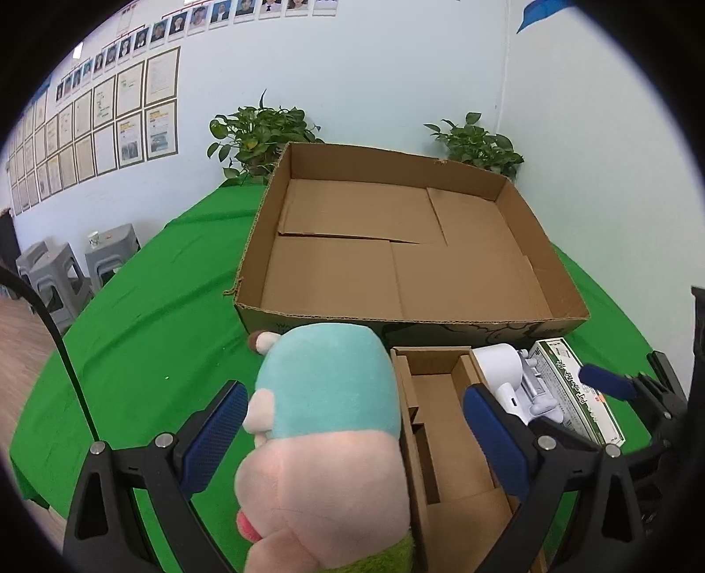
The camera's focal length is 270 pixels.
The real-world distance between the spot at pixel [419, 511] and the spot at pixel [315, 466] is approximately 70 millimeters.
The distance from the camera to the spot at pixel [373, 115] is 1032 millimeters.
The distance between the lens and the spot at pixel [315, 466] is 111 millimeters.
